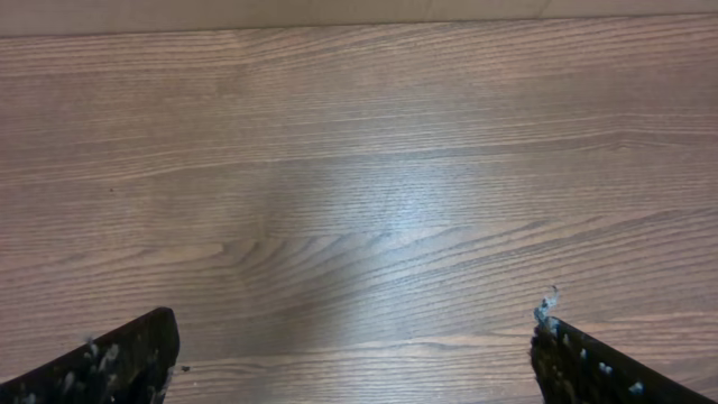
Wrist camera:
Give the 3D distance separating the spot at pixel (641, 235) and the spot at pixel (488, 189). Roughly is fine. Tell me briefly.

About 19 centimetres, straight-line.

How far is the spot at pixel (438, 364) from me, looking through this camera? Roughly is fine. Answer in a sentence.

I'd say 40 centimetres.

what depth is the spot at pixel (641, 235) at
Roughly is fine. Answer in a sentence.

The camera is 43 centimetres from the spot at pixel (641, 235).

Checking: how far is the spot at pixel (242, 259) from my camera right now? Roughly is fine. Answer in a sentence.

It's 40 centimetres away.

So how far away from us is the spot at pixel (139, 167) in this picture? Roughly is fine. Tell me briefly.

Close to 41 centimetres.

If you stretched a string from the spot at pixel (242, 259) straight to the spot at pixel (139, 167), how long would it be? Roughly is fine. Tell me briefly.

Roughly 16 centimetres in a straight line.

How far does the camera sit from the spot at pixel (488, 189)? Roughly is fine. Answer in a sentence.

It's 43 centimetres away.

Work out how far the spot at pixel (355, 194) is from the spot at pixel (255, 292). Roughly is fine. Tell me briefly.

15 centimetres

